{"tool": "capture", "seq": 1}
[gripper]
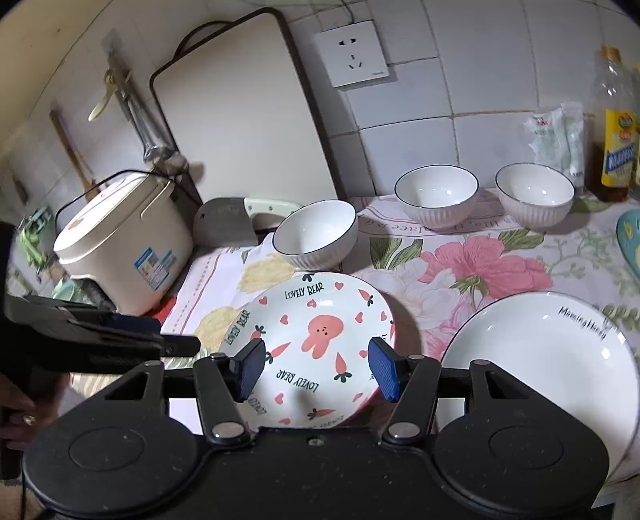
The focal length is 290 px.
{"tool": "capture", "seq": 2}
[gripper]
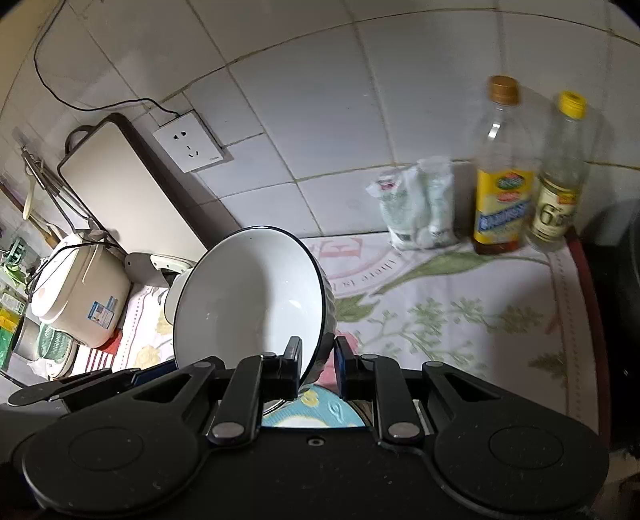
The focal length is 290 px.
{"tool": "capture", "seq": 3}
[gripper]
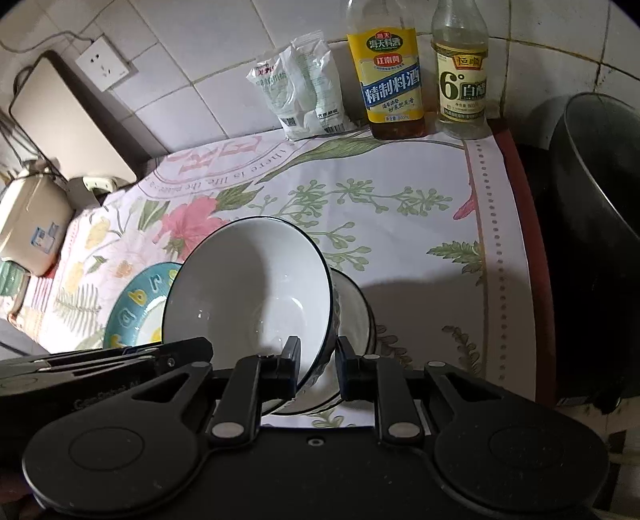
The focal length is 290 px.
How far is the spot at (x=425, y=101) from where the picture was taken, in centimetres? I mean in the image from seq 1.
The image puts the spot at (x=425, y=101) at a depth of 36.5 centimeters.

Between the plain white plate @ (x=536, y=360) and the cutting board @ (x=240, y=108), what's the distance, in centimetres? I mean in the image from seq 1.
From the plain white plate @ (x=536, y=360) to the cutting board @ (x=240, y=108) it is 50.8 centimeters.

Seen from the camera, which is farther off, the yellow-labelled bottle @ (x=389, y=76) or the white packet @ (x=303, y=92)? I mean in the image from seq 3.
Of the yellow-labelled bottle @ (x=389, y=76) and the white packet @ (x=303, y=92), the camera is farther from the white packet.

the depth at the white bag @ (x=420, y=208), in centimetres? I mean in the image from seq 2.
The distance from the camera to the white bag @ (x=420, y=208) is 38.1 centimeters.

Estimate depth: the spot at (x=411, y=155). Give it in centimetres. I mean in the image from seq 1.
Looking through the camera, the spot at (x=411, y=155) is about 43.6 centimeters away.

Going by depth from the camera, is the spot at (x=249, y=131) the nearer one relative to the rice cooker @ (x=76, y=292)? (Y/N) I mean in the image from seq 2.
Y.

